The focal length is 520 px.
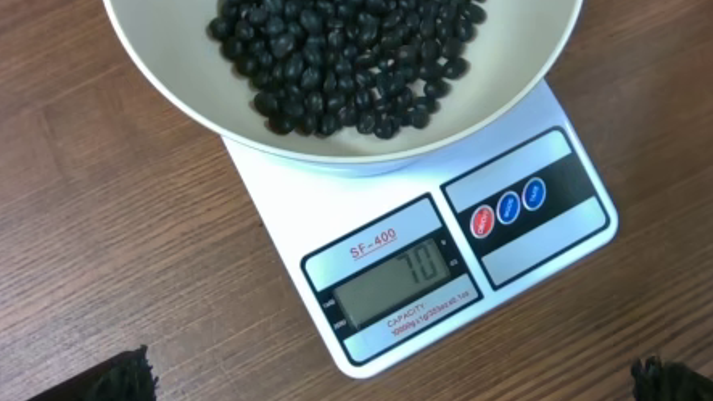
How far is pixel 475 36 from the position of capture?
0.773 ft

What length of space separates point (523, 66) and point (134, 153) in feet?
0.639

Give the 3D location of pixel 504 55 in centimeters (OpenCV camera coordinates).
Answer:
(6.3, -6.2, 21.7)

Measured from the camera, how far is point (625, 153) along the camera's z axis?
265 millimetres

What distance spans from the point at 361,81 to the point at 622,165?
146mm

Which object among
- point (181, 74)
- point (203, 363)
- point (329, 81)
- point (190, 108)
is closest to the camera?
point (190, 108)

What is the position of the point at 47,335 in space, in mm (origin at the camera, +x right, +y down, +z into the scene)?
(-144, 64, 260)

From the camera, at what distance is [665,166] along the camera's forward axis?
0.263 metres

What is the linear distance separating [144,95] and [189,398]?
0.152m

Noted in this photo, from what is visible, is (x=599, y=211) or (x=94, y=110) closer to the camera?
(x=599, y=211)

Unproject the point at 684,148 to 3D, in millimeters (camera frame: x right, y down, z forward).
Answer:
(177, -28, 265)

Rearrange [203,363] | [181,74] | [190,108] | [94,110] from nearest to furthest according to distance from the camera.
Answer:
[190,108], [181,74], [203,363], [94,110]

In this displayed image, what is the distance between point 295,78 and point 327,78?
0.014 m

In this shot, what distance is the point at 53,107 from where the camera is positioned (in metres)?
0.280

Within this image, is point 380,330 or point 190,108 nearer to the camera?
point 190,108

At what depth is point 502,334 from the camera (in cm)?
25.1

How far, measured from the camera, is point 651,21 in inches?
10.95

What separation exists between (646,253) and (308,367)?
0.180 m

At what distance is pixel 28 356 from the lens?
0.847ft

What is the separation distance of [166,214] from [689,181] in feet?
0.890

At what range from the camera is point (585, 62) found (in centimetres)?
27.5

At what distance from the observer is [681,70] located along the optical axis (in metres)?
0.272

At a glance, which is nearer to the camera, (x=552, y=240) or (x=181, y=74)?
(x=181, y=74)
